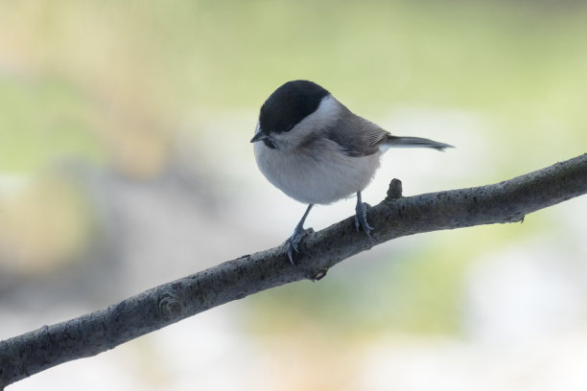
How wide is the small bird at (319,149), so I know how far to open the claw?
Answer: approx. 5.5 centimeters
Tell me the distance between the camera and the small bird at (319,149).
Answer: approx. 44.8 centimeters
